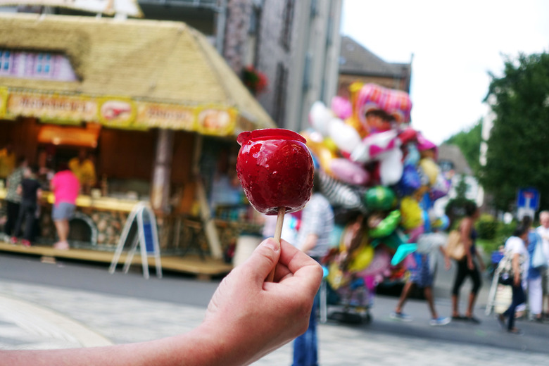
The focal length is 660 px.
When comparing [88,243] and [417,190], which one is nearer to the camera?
[417,190]

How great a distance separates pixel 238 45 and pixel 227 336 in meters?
18.0

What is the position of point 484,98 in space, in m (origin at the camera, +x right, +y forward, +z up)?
(7.65, 24.12, 3.06)

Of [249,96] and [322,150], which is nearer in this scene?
[322,150]

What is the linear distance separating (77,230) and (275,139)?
42.1 feet

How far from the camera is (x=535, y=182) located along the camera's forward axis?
21750mm

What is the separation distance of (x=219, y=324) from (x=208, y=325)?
0.06 feet

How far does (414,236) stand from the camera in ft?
25.8

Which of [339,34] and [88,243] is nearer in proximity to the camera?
[88,243]

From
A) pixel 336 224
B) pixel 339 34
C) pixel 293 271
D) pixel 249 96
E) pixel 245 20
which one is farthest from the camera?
pixel 339 34

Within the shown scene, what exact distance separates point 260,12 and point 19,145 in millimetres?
8498

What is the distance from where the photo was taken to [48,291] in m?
8.58

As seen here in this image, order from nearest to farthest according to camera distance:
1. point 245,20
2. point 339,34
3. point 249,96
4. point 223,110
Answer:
point 223,110
point 249,96
point 245,20
point 339,34

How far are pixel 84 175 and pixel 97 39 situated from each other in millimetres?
2893

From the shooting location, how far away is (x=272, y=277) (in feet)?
3.98

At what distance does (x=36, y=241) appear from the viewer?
13672 millimetres

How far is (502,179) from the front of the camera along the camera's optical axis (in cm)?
2320

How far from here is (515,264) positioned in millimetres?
9633

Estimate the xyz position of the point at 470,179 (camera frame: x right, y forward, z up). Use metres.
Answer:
(23.09, 78.06, 0.46)

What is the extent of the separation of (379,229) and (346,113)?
1604mm

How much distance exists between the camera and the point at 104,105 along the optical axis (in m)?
12.5

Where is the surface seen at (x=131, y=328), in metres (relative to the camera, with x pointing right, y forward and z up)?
(-1.40, 6.50, -1.42)

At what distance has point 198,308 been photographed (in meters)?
8.62
